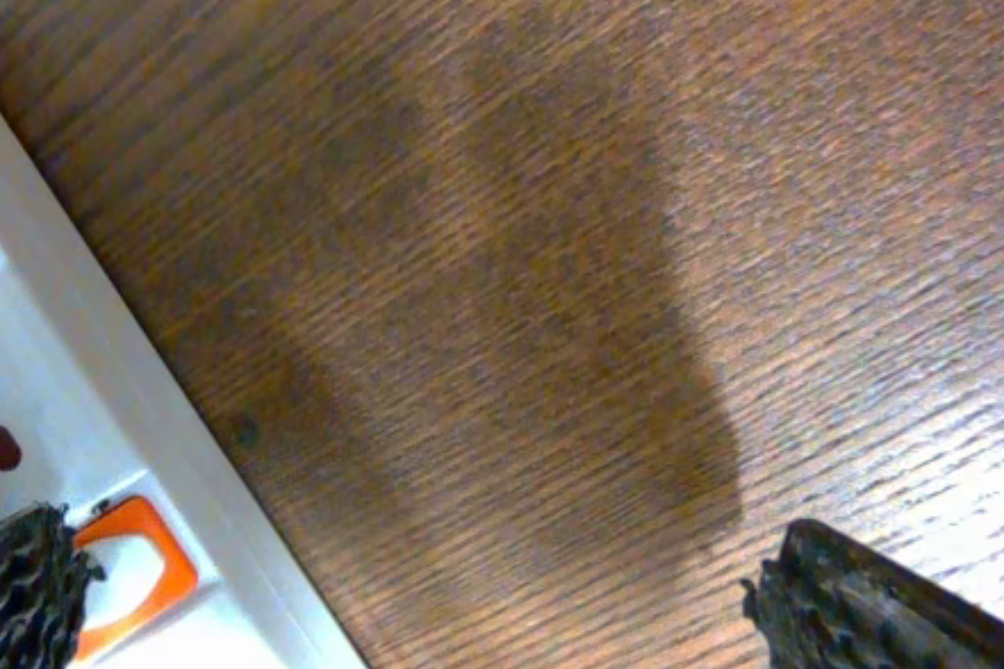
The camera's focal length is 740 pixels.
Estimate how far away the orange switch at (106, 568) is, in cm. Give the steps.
True size ≈ 1.6 cm
Edge pixels: (82, 531), (144, 624)
Size in pixels = √((144 - 82)² + (624 - 531)²) = 112 px
Depth = focal length · true size / size in pixels = 740 · 1.6 / 112 = 10.6 cm
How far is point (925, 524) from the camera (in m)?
0.103
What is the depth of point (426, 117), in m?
0.108
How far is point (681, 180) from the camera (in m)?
0.102
